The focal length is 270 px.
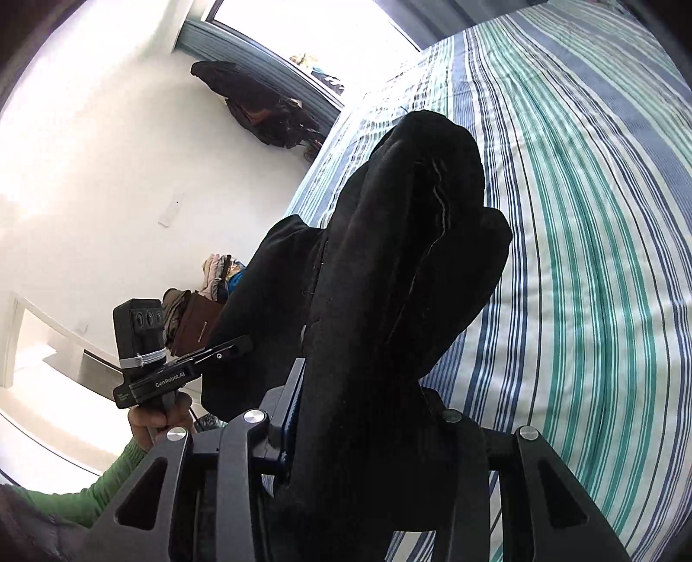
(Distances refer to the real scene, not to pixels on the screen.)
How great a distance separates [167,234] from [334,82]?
7.070 ft

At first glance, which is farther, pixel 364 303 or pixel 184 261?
pixel 184 261

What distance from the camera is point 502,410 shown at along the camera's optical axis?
181 millimetres

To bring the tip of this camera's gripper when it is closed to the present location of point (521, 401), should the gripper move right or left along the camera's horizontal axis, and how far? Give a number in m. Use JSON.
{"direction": "right", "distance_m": 0.140}

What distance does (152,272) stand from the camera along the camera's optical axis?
1.407 meters

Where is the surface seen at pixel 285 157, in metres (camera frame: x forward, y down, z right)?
(2.068, -1.232, -0.572)

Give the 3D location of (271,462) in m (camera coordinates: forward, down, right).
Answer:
(0.067, 0.050, -0.024)

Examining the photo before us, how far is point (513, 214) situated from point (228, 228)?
1916 millimetres

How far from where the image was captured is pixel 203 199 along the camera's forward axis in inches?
64.26

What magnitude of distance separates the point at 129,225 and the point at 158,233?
24.6cm

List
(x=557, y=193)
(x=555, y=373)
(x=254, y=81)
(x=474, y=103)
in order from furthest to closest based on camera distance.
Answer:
(x=254, y=81) > (x=474, y=103) > (x=557, y=193) > (x=555, y=373)

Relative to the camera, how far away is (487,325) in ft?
0.761

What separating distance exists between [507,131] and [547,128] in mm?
73

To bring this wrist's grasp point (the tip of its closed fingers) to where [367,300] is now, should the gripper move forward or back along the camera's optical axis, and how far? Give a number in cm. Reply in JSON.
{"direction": "back", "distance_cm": 4.5}

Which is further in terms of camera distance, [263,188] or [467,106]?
[263,188]

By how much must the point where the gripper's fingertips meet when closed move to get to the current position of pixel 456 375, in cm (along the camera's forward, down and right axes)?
(10.0, 3.8, 10.0)

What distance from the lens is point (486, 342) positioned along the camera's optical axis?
225 mm

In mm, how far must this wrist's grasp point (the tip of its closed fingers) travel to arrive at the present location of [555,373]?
173

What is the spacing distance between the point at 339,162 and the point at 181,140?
1636 millimetres

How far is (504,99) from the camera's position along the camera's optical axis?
1.146 feet

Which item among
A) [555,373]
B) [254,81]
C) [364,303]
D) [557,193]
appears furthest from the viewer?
[254,81]

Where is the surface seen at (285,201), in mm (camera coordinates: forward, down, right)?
(2093, -804, -542)

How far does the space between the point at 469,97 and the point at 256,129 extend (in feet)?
6.266

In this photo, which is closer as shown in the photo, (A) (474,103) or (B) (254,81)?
(A) (474,103)

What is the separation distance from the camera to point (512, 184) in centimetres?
27.4

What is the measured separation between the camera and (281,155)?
203.8cm

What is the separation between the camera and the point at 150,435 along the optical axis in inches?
7.42
